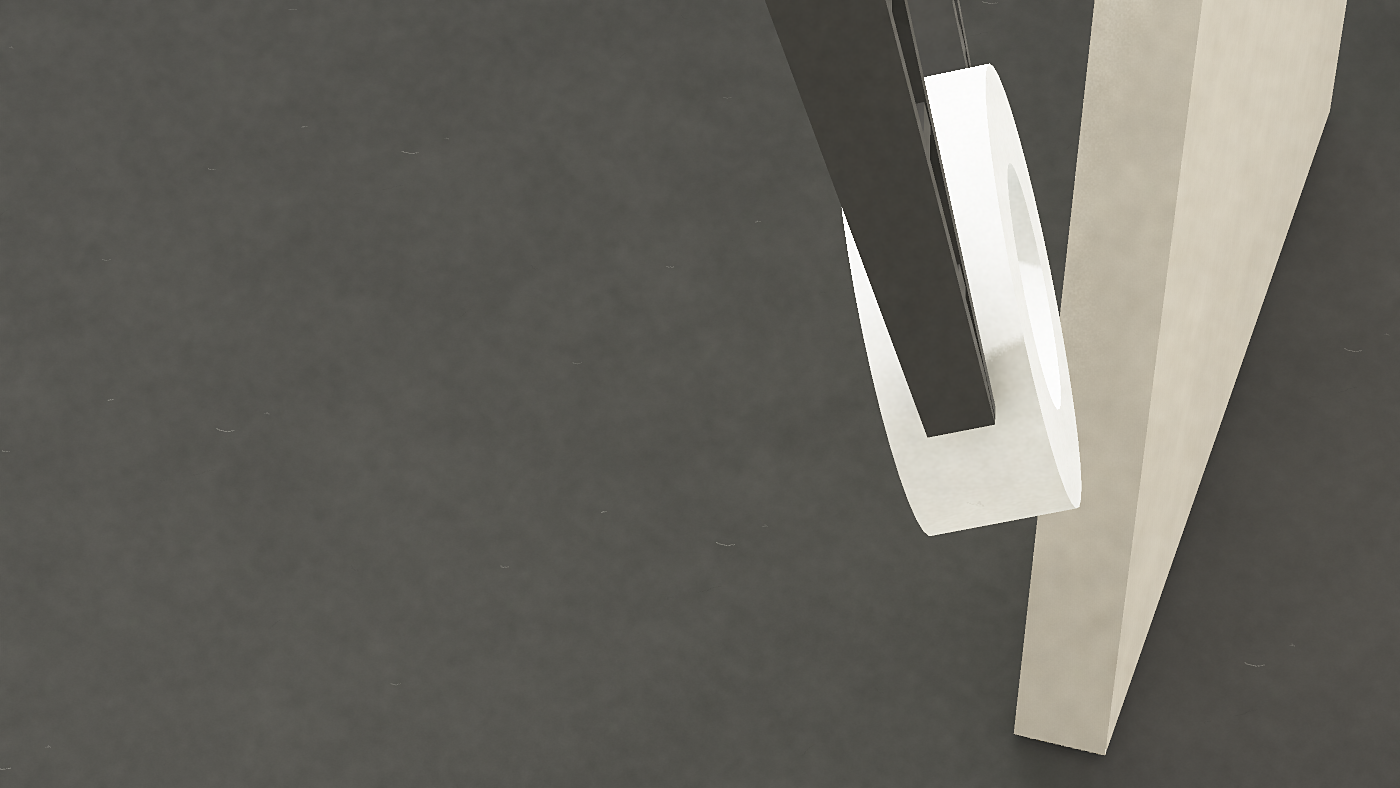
Depth ordering question: point x=1360, y=139 in front of point x=933, y=331 relative to the camera? No
Depth to point x=823, y=46, please. (Unit: mm) Approximately 452 mm.
Find the distance between point x=992, y=391 and the camera. (Unit: mm) Depth: 498 mm.
